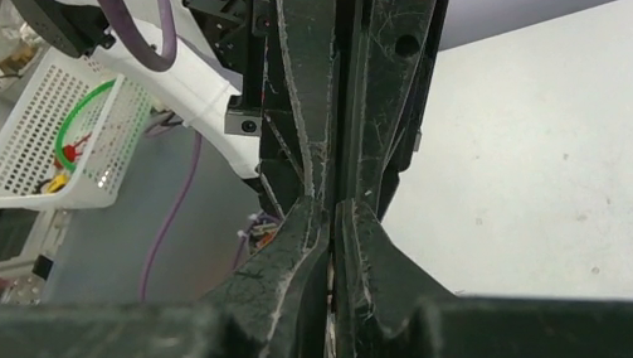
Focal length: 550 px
**What's the distance from my viewpoint to the surface at column 194, row 116? Roughly is fine. Write numbers in words.**
Five hundred forty-one millimetres

**Find the distance between the surface at column 326, row 35 and the camera. Roughly is fine. Write numbers in words.**
One hundred sixty-seven millimetres

**What distance separates the surface at column 215, row 226 from the camera? Roughly is fine. Write numbers in words.**
Seven hundred sixty millimetres

**what's the real distance the surface at column 53, row 179 to the surface at column 521, row 286
Roughly is fine. Write numbers in words.**
Seven hundred ninety-two millimetres

**How much greater is the camera distance to the surface at column 498, row 156 than to the surface at column 521, row 286? Roughly is fine. Write numbers in words.**
Ninety-five millimetres

**Depth reading at the surface at column 550, row 81? Roughly is fine. Write numbers in words.**
Six hundred fifty-seven millimetres

**Let me know the depth of the surface at column 53, row 179. Roughly is fine. Write numbers in words.**
Nine hundred sixty-six millimetres

